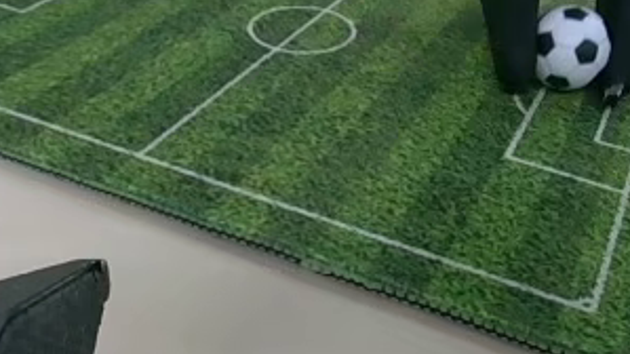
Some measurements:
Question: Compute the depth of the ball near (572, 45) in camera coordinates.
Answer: Approximately 22.4 cm.

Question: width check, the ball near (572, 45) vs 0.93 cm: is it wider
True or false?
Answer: True.

